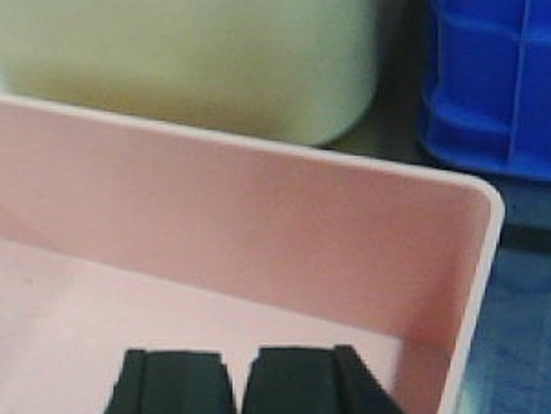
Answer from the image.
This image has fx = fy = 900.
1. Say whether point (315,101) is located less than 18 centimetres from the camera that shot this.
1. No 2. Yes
1. No
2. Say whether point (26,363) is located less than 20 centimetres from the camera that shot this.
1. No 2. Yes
1. No
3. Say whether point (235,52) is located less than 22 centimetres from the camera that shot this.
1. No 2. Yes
1. No
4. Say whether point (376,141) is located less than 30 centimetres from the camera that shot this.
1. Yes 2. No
2. No
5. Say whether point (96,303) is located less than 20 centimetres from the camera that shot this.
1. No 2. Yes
1. No
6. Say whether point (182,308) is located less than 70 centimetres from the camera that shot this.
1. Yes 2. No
1. Yes
